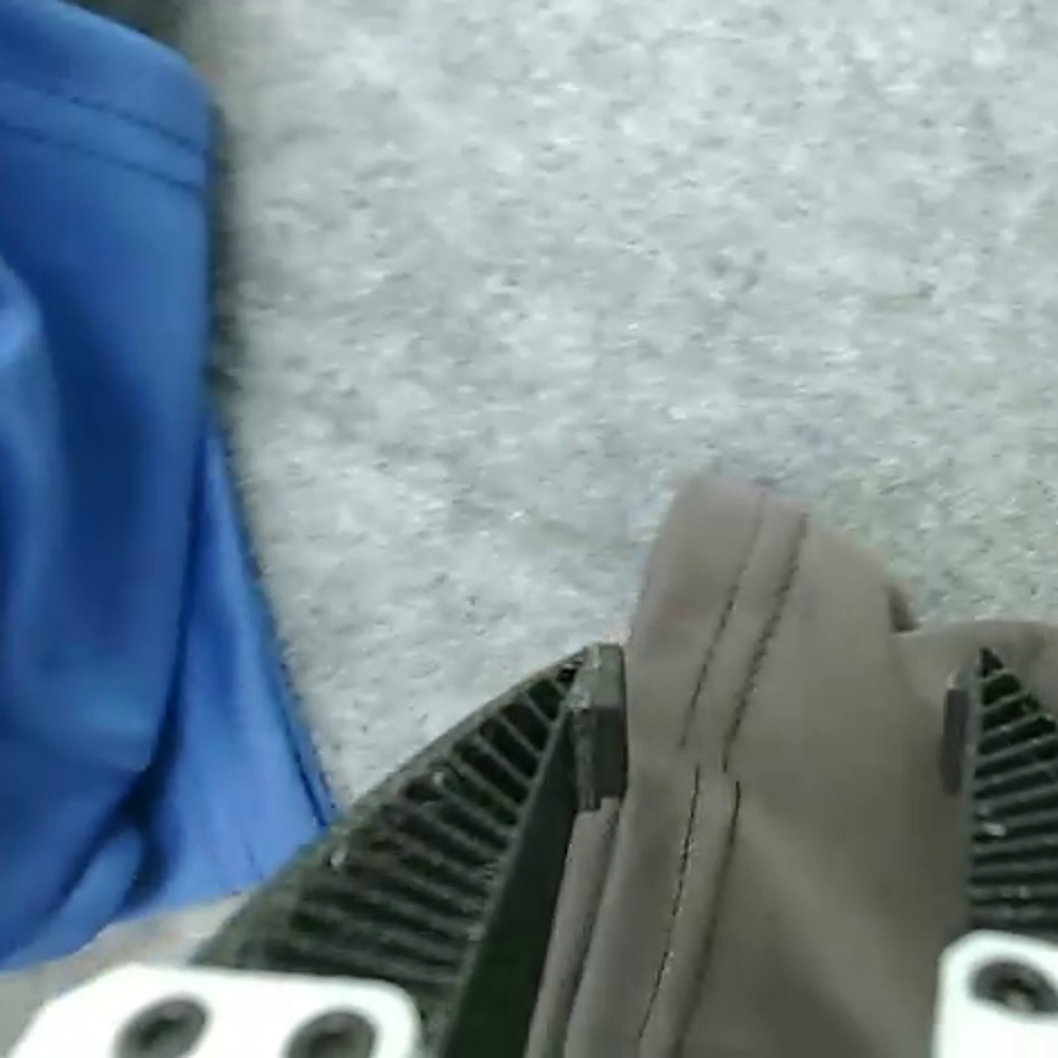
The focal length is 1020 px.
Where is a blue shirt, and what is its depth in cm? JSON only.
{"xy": [84, 431], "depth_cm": 13.8}
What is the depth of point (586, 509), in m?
0.163
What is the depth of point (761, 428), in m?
0.161
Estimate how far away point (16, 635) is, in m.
0.134
